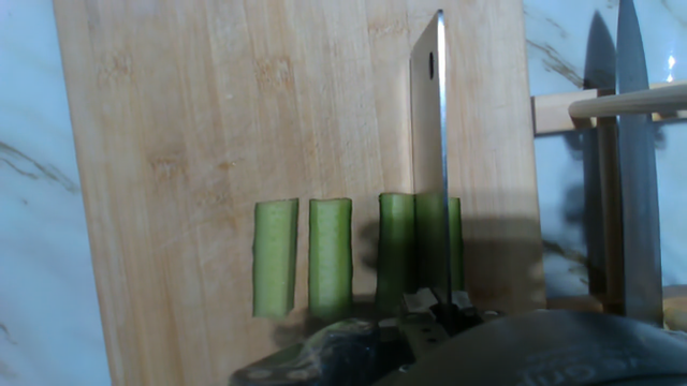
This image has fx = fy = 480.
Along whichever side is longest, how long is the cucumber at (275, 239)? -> 2.4 in
